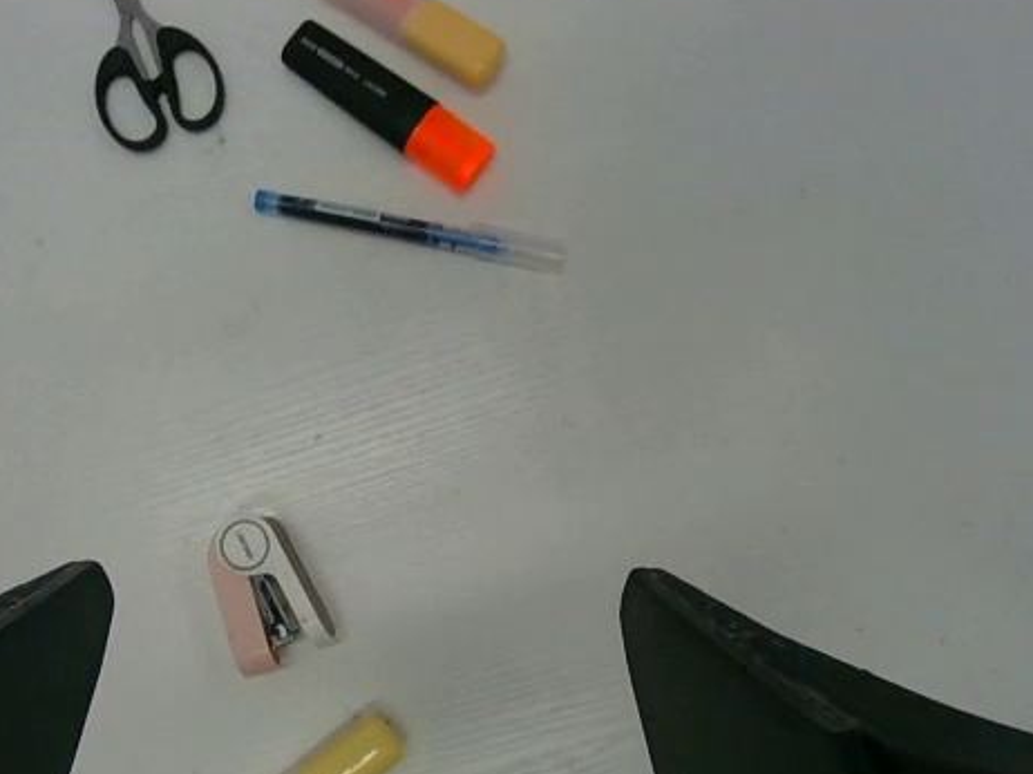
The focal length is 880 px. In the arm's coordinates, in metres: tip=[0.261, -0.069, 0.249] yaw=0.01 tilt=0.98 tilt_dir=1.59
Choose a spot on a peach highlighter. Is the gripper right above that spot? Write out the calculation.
Peach highlighter: pixel (390, 7)
Where the gripper would land: (395, 571)
Offset right in the image ≈ -0.002 m
Offset up in the image ≈ 0.251 m
Image right, in the arm's axes = (cos(yaw), sin(yaw)) = (cos(0.01), sin(0.01)) = (1.000, 0.010)
Image up, in the arm's axes = (-sin(yaw), cos(yaw)) = (-0.010, 1.000)
Move = offset right · image right + offset up · image up = -0.002 · (1.000, 0.010) + 0.251 · (-0.010, 1.000) = (-0.005, 0.251) m
Goal = tip + move = (0.261, -0.069) + (-0.005, 0.251) = (0.256, 0.182) m
Length of the move = √((-0.005)² + 0.251²) = 0.251 m
Lined up (within 0.02 m)? 0.251 ≥ 0.02, so no
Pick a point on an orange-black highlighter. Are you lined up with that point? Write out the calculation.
Orange-black highlighter: pixel (390, 108)
Where the gripper would land: (395, 571)
Offset right in the image ≈ -0.003 m
Offset up in the image ≈ 0.203 m
Image right, in the arm's axes = (cos(yaw), sin(yaw)) = (cos(0.01), sin(0.01)) = (1.000, 0.010)
Image up, in the arm's axes = (-sin(yaw), cos(yaw)) = (-0.010, 1.000)
Move = offset right · image right + offset up · image up = -0.003 · (1.000, 0.010) + 0.203 · (-0.010, 1.000) = (-0.005, 0.203) m
Goal = tip + move = (0.261, -0.069) + (-0.005, 0.203) = (0.256, 0.134) m
Length of the move = √((-0.005)² + 0.203²) = 0.203 m
Lined up (within 0.02 m)? 0.203 ≥ 0.02, so no
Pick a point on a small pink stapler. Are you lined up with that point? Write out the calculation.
Small pink stapler: pixel (269, 593)
Where the gripper would land: (395, 571)
Offset right in the image ≈ -0.053 m
Offset up in the image ≈ -0.009 m
Image right, in the arm's axes = (cos(yaw), sin(yaw)) = (cos(0.01), sin(0.01)) = (1.000, 0.010)
Image up, in the arm's axes = (-sin(yaw), cos(yaw)) = (-0.010, 1.000)
Move = offset right · image right + offset up · image up = -0.053 · (1.000, 0.010) + (-0.009) · (-0.010, 1.000) = (-0.053, -0.010) m
Goal = tip + move = (0.261, -0.069) + (-0.053, -0.010) = (0.208, -0.079) m
Length of the move = √((-0.053)² + (-0.010)²) = 0.054 m
Lined up (within 0.02 m)? 0.054 ≥ 0.02, so no
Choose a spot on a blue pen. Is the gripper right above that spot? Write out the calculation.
Blue pen: pixel (408, 229)
Where the gripper would land: (395, 571)
Offset right in the image ≈ 0.006 m
Offset up in the image ≈ 0.152 m
Image right, in the arm's axes = (cos(yaw), sin(yaw)) = (cos(0.01), sin(0.01)) = (1.000, 0.010)
Image up, in the arm's axes = (-sin(yaw), cos(yaw)) = (-0.010, 1.000)
Move = offset right · image right + offset up · image up = 0.006 · (1.000, 0.010) + 0.152 · (-0.010, 1.000) = (0.004, 0.152) m
Goal = tip + move = (0.261, -0.069) + (0.004, 0.152) = (0.265, 0.083) m
Length of the move = √(0.004² + 0.152²) = 0.152 m
Lined up (within 0.02 m)? 0.152 ≥ 0.02, so no
